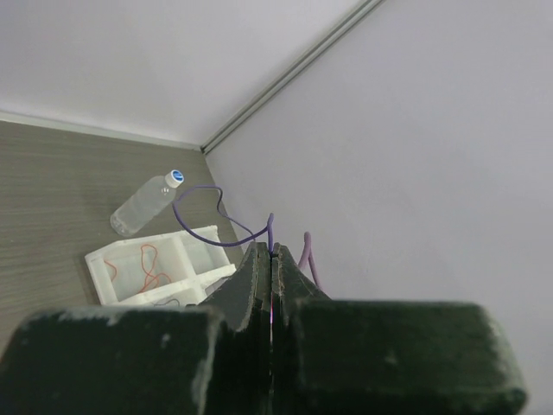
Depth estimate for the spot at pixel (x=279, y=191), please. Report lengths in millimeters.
1026 millimeters, roughly.

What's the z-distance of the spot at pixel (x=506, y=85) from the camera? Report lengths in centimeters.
That's 70.6 centimeters.

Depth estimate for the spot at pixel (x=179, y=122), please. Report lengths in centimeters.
It's about 99.5 centimeters away.

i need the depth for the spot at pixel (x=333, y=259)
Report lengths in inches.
Around 36.8 inches.

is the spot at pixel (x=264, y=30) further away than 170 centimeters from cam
no

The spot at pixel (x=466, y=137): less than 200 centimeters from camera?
yes

